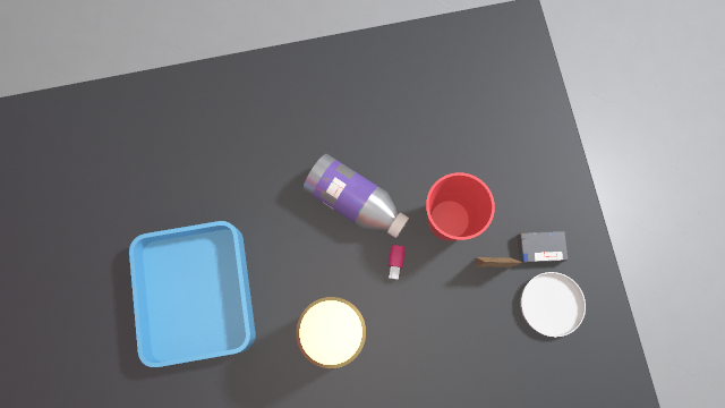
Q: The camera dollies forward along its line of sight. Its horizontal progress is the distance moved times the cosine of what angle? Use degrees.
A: 78
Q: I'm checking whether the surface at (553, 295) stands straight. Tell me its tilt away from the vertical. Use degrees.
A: 90
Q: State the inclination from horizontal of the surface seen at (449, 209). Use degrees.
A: 0
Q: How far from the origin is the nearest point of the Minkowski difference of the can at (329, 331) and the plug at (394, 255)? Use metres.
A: 0.056
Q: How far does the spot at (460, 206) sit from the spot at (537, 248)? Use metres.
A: 0.108
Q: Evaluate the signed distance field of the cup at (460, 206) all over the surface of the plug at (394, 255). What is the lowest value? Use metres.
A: 0.040
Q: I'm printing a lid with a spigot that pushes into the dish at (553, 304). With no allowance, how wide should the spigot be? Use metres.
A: 0.076
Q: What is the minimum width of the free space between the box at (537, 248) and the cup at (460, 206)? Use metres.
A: 0.058
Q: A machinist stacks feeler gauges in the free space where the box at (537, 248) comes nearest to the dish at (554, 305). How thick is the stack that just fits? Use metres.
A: 0.013
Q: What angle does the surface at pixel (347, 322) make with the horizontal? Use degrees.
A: 0
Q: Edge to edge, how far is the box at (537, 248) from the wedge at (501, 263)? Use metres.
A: 0.011
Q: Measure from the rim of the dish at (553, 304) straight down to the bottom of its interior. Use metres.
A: 0.009
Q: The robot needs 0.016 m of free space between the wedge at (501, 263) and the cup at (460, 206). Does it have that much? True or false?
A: True
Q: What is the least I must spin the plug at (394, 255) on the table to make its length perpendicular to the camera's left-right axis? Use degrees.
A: 11
